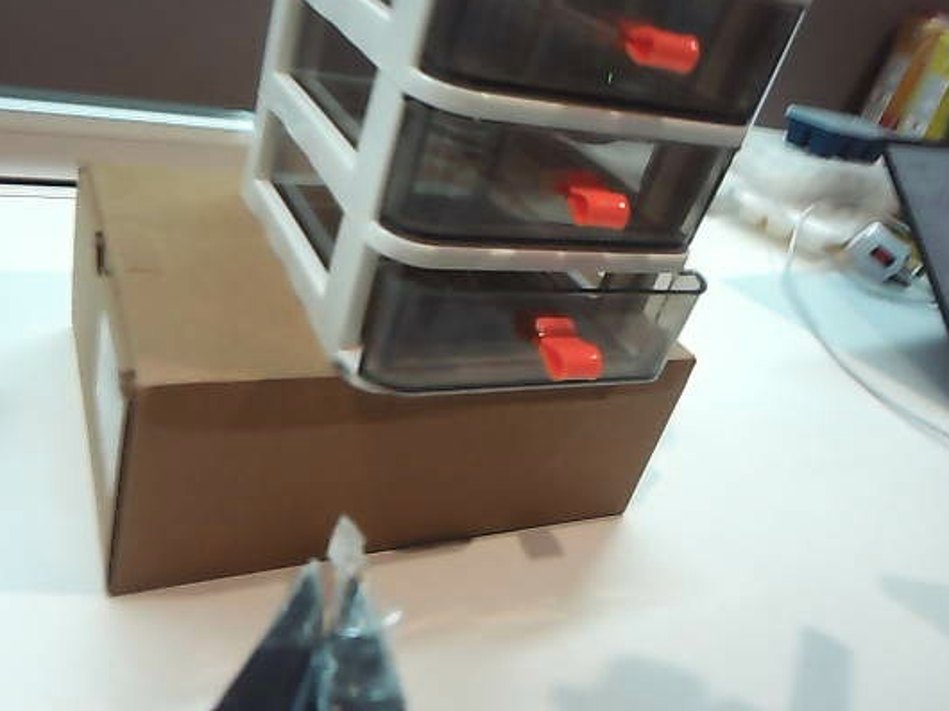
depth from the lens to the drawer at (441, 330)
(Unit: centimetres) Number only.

27.5

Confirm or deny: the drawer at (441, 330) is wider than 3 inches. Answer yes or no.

no

